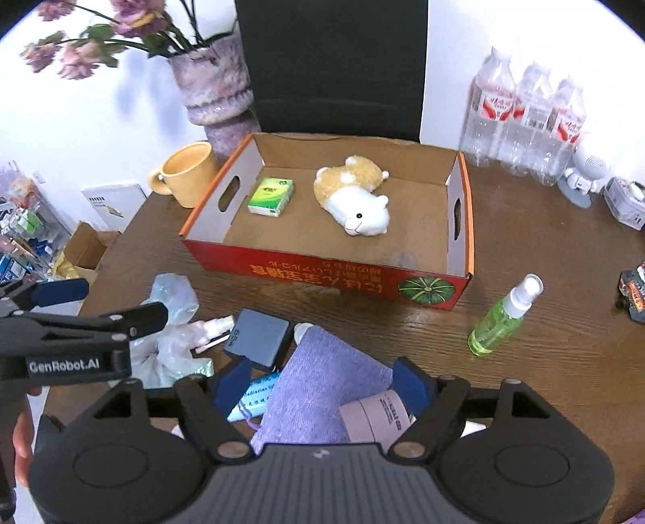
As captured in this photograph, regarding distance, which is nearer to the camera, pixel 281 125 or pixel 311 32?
pixel 311 32

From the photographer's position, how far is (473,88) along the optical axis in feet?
1.24

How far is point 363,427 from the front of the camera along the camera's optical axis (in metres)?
0.22

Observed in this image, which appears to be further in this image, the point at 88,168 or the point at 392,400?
the point at 88,168

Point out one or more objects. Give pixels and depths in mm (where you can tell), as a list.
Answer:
- pale pink tube (379,416): 227 mm
- blue-white tube (253,397)
- folded lavender cloth (322,387): 278 mm
- green spray bottle (503,319): 230 mm

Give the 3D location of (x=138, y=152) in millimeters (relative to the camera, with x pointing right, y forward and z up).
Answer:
(-548, 693, 408)

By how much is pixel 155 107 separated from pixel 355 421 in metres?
0.78

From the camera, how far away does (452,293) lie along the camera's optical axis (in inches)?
11.49

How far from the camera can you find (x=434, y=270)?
356 mm

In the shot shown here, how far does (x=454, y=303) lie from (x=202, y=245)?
29.6 centimetres

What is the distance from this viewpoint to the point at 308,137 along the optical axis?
0.42 m

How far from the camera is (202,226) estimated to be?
0.37 metres

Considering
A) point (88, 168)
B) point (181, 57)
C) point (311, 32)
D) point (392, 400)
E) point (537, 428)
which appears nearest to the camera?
point (537, 428)

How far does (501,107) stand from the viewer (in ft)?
1.12

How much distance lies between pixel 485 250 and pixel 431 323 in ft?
0.46

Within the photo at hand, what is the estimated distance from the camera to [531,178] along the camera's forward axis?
440 millimetres

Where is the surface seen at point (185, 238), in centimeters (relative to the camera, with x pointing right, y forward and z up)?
(-17.1, 33.9, 6.4)

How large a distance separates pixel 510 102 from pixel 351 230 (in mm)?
339
